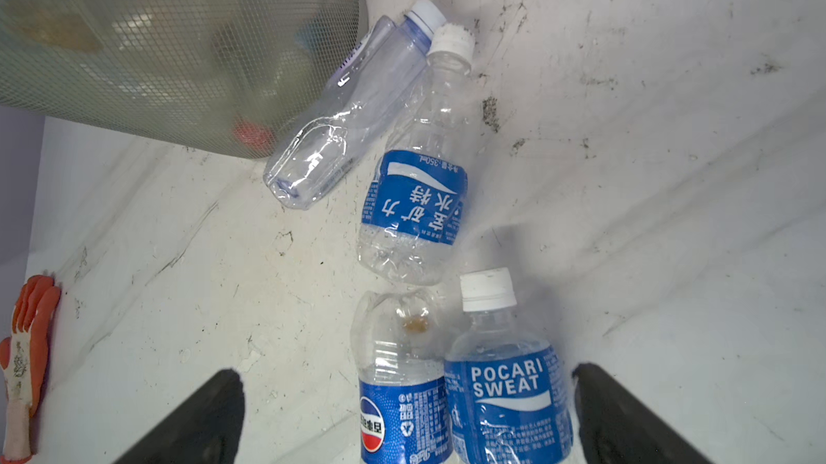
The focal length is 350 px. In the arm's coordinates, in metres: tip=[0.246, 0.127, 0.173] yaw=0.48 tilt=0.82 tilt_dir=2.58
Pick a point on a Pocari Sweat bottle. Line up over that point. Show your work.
Pocari Sweat bottle: pixel (507, 401)
Where the gripper would land: (500, 322)
Gap right in the image ≈ 0.006 m
Gap up in the image ≈ -0.031 m
Image right, in the arm's axes = (cos(yaw), sin(yaw)) = (cos(0.48), sin(0.48)) = (0.887, 0.462)
Image up, in the arm's axes = (-sin(yaw), cos(yaw)) = (-0.462, 0.887)
Move = gap right · image right + gap up · image up = 0.006 · (0.887, 0.462) + (-0.031) · (-0.462, 0.887) = (0.020, -0.025) m
Target = tip + move = (0.246, 0.127) + (0.020, -0.025) = (0.266, 0.102) m
Length of the move = √(0.020² + (-0.025)²) = 0.032 m
Lined up to begin with (within 0.02 m)? 0.032 ≥ 0.02, so no
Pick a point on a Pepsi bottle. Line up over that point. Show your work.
Pepsi bottle: pixel (402, 401)
Where the gripper would land: (500, 322)
Gap right in the image ≈ -0.054 m
Gap up in the image ≈ -0.041 m
Image right, in the arm's axes = (cos(yaw), sin(yaw)) = (cos(0.48), sin(0.48)) = (0.887, 0.462)
Image up, in the arm's axes = (-sin(yaw), cos(yaw)) = (-0.462, 0.887)
Move = gap right · image right + gap up · image up = -0.054 · (0.887, 0.462) + (-0.041) · (-0.462, 0.887) = (-0.029, -0.061) m
Target = tip + move = (0.246, 0.127) + (-0.029, -0.061) = (0.217, 0.066) m
Length of the move = √((-0.029)² + (-0.061)²) = 0.068 m
Lined up to begin with (within 0.02 m)? 0.068 ≥ 0.02, so no
